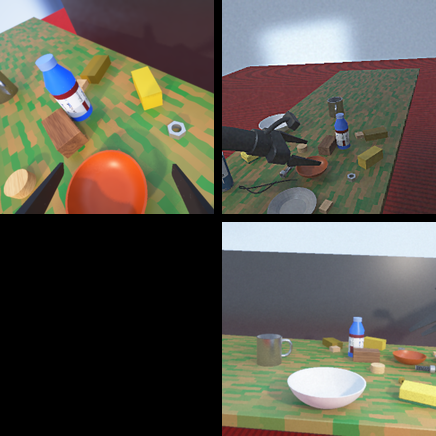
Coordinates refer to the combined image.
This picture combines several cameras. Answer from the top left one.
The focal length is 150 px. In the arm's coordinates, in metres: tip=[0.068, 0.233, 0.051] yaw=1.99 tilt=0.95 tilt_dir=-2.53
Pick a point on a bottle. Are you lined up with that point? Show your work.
Bottle: at (64, 88)
Where the gripper would land if lowered straight down: (135, 190)
Error right in the image ≈ -0.101 m
Error up in the image ≈ 0.148 m
Image right, in the arm's axes = (cos(yaw), sin(yaw)) = (cos(1.99), sin(1.99)) = (-0.407, 0.913)
Image up, in the arm's axes = (-sin(yaw), cos(yaw)) = (-0.913, -0.407)
Move = error right × image right + error up × image up = -0.101 × (-0.407, 0.913) + 0.148 × (-0.913, -0.407) = (-0.094, -0.152) m
Target = tip + move = (0.068, 0.233) + (-0.094, -0.152) = (-0.026, 0.081) m
Distance to move = √((-0.094)² + (-0.152)²) = 0.179 m
Lined up (within 0.02 m)? 0.179 ≥ 0.02, so no
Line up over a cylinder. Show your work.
Cylinder: at (20, 184)
Where the gripper would land if lowered straight down: (135, 190)
Error right in the image ≈ -0.186 m
Error up in the image ≈ 0.015 m
Image right, in the arm's axes = (cos(yaw), sin(yaw)) = (cos(1.99), sin(1.99)) = (-0.407, 0.913)
Image up, in the arm's axes = (-sin(yaw), cos(yaw)) = (-0.913, -0.407)
Move = error right × image right + error up × image up = -0.186 × (-0.407, 0.913) + 0.015 × (-0.913, -0.407) = (0.062, -0.176) m
Target = tip + move = (0.068, 0.233) + (0.062, -0.176) = (0.130, 0.057) m
Distance to move = √(0.062² + (-0.176)²) = 0.187 m
Lined up before the move (within 0.02 m)? 0.187 ≥ 0.02, so no
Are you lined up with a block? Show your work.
Block: at (64, 133)
Where the gripper would land if lowered straight down: (135, 190)
Error right in the image ≈ -0.117 m
Error up in the image ≈ 0.091 m
Image right, in the arm's axes = (cos(yaw), sin(yaw)) = (cos(1.99), sin(1.99)) = (-0.407, 0.913)
Image up, in the arm's axes = (-sin(yaw), cos(yaw)) = (-0.913, -0.407)
Move = error right × image right + error up × image up = -0.117 × (-0.407, 0.913) + 0.091 × (-0.913, -0.407) = (-0.035, -0.144) m
Target = tip + move = (0.068, 0.233) + (-0.035, -0.144) = (0.033, 0.089) m
Distance to move = √((-0.035)² + (-0.144)²) = 0.148 m
Lined up (within 0.02 m)? 0.148 ≥ 0.02, so no
